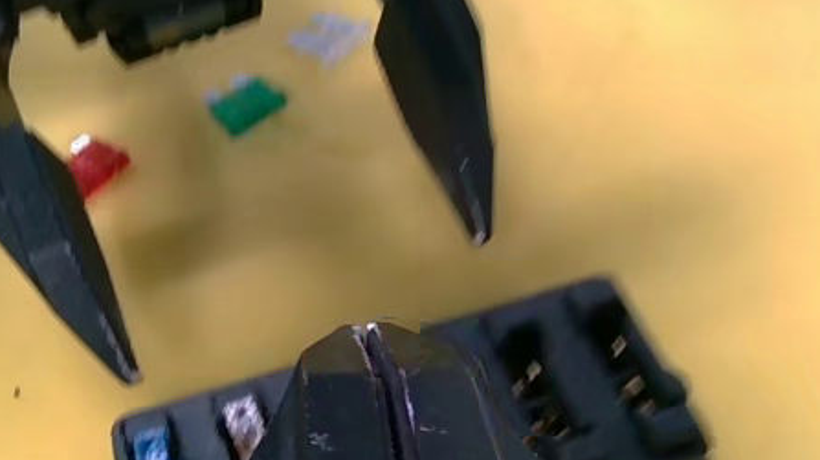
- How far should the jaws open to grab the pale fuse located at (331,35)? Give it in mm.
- 20 millimetres.
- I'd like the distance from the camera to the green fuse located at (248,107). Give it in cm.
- 19.1 centimetres.
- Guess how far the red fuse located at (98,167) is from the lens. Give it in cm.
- 18.0 centimetres.
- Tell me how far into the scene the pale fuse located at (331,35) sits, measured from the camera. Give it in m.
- 0.208 metres.
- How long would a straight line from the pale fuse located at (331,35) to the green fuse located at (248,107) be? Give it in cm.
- 3.8 centimetres.
